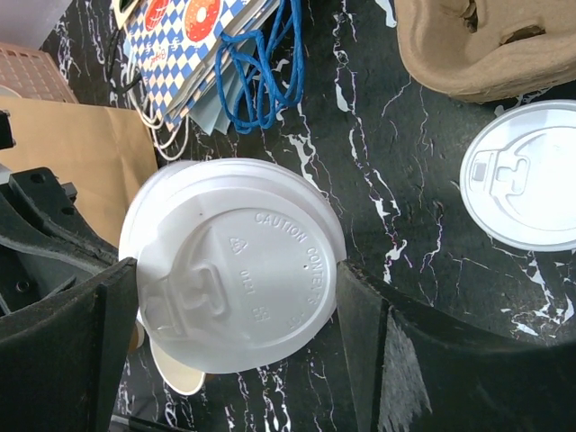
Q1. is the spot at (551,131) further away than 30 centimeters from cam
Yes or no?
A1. no

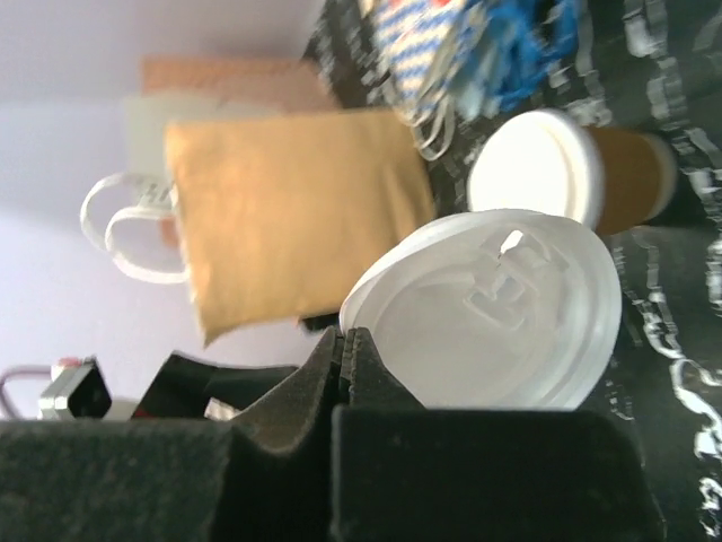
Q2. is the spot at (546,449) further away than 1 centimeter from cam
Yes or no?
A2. yes

